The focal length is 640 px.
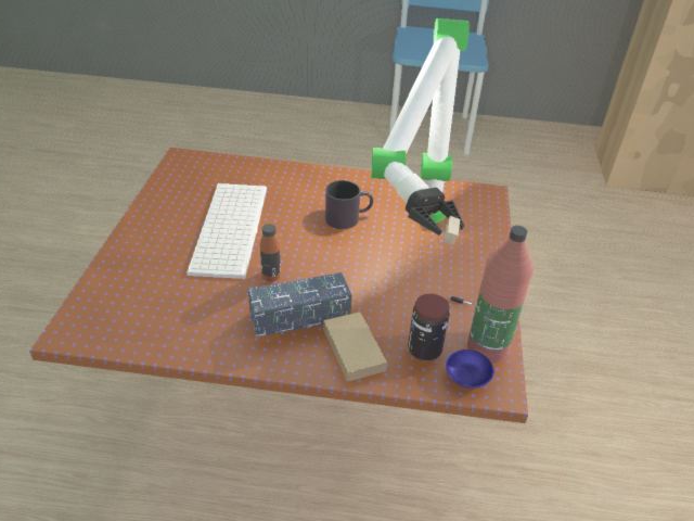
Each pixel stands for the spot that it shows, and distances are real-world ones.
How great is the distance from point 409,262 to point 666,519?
3.434 feet

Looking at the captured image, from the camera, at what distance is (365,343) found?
130.2cm

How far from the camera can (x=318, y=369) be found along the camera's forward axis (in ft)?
4.211

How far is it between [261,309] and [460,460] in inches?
35.52

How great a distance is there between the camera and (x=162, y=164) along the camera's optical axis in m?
1.823

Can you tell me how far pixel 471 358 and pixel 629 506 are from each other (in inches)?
34.20

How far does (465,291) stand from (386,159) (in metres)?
0.361

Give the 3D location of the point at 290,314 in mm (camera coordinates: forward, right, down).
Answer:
(1328, -117, 110)

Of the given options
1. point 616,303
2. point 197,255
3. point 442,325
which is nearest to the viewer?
point 442,325

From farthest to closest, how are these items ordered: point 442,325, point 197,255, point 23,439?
point 23,439 → point 197,255 → point 442,325

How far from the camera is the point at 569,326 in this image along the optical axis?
2305 millimetres

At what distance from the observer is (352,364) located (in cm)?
126.0

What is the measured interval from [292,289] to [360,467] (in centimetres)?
74.3

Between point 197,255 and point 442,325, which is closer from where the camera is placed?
point 442,325

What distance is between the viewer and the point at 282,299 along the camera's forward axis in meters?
1.328

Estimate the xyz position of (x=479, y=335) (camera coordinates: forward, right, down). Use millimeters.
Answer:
(1281, 267, 152)

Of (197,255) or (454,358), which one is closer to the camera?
(454,358)

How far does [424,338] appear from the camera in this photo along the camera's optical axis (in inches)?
49.69

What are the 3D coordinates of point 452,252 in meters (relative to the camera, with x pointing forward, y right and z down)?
(1.579, 0.261, -0.020)

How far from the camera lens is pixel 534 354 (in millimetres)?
2196

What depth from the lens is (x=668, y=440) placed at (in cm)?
194.6

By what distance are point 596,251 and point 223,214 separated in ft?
5.545
